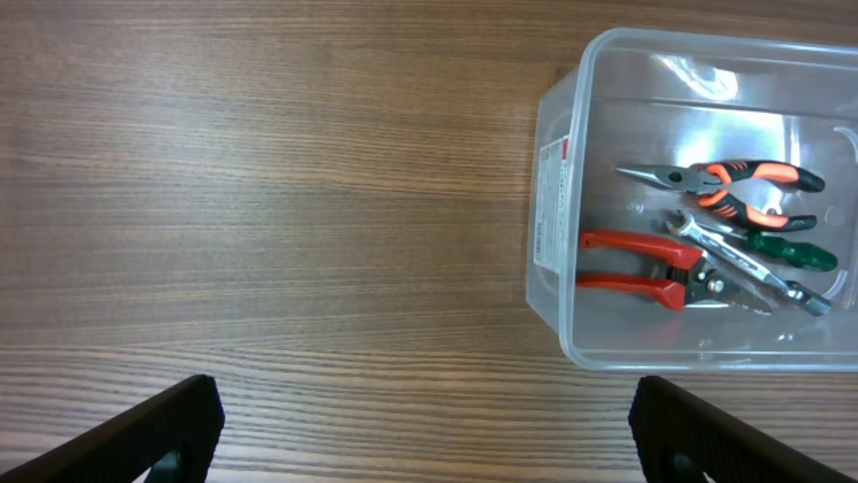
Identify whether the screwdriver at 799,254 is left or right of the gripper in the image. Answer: right
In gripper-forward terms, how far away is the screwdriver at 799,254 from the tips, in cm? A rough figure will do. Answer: 23
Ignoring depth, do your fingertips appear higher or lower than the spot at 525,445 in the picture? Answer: higher
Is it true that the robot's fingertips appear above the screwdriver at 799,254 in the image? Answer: no
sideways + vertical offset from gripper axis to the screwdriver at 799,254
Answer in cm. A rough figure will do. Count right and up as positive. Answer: [29, -9]
